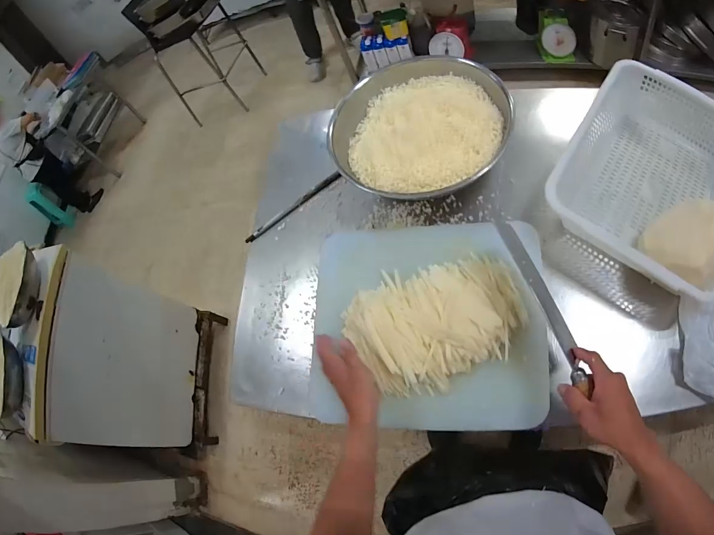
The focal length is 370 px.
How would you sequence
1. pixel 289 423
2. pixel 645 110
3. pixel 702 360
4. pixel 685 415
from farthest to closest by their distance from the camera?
pixel 289 423 → pixel 685 415 → pixel 645 110 → pixel 702 360

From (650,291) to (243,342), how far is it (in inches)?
31.00

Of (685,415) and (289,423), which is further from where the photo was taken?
(289,423)

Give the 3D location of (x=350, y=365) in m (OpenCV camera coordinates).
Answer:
(-0.012, 0.141, 0.529)

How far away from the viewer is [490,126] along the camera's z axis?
2.004ft

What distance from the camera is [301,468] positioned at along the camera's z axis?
4.722 feet

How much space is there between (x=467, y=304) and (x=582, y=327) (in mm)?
201

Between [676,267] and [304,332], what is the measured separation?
0.64m

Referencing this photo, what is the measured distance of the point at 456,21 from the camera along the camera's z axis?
1.52m

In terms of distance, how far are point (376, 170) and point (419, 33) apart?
143.6 cm

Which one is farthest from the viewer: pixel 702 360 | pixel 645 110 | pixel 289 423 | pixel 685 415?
pixel 289 423

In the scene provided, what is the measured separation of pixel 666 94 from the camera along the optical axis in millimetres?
509

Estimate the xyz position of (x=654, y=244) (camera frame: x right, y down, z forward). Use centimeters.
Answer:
(45.1, -3.1, 43.7)

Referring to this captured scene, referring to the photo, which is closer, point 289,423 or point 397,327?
point 397,327

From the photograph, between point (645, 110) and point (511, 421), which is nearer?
point (511, 421)

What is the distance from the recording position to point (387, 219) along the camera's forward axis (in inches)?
28.16

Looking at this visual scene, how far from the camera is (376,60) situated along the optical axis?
1.71 meters

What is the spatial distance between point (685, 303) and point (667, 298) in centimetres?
3.7

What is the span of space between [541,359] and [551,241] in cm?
21.6

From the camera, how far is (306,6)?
1.82 meters

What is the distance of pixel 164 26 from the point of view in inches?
64.18

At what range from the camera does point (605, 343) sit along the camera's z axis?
490 millimetres

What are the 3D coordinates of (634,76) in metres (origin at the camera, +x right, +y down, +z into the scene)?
(0.542, -0.388, 0.520)
